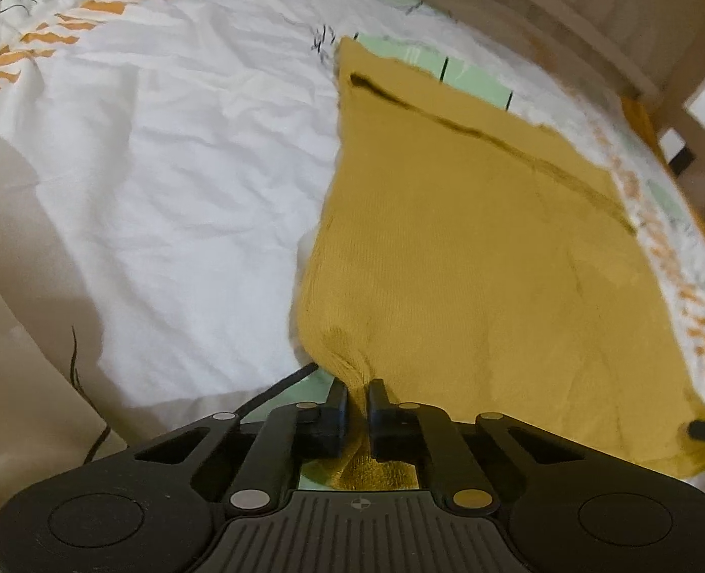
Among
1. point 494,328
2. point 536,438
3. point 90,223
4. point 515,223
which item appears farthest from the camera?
point 515,223

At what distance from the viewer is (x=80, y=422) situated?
91mm

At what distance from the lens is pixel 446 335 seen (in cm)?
17.8

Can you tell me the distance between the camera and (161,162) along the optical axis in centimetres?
18.4

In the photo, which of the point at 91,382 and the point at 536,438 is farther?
the point at 91,382

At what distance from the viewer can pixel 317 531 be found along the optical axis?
51 mm

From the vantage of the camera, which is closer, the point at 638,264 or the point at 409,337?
the point at 409,337

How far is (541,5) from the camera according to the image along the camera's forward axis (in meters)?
0.862

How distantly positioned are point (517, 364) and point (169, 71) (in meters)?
0.318

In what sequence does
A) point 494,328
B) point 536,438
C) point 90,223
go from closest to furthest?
point 536,438
point 90,223
point 494,328

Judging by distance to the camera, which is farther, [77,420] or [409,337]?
[409,337]

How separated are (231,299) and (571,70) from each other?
4.203 feet

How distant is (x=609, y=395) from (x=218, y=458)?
23.5 cm

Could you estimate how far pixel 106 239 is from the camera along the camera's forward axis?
0.144 metres

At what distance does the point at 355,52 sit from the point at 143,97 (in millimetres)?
245

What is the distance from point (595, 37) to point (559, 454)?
1.437 m

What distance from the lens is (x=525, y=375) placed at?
18.2 centimetres

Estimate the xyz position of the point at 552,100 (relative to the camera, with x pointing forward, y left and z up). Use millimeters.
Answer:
(598, -386, 367)

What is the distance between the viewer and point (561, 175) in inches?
14.38

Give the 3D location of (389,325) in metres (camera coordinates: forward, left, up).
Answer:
(0.170, -0.017, -0.017)

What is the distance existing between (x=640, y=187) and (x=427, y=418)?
738 millimetres

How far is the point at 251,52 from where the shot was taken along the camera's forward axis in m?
0.288

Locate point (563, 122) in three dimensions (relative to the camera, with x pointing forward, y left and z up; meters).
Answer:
(0.538, -0.363, 0.290)
